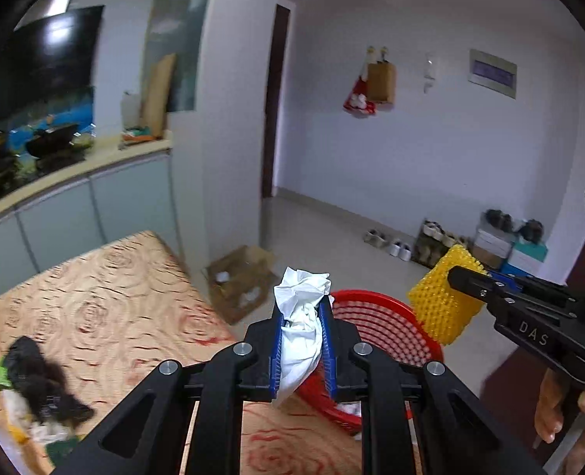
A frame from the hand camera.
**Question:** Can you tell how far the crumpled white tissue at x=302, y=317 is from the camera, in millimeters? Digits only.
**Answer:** 105

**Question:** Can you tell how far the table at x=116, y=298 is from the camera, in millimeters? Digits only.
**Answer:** 265

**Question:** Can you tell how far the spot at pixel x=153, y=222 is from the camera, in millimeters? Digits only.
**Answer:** 978

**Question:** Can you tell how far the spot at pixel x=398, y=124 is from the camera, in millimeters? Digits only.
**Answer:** 1530

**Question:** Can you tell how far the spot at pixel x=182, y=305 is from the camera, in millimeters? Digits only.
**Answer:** 278

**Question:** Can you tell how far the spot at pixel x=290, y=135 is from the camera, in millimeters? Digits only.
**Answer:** 2172

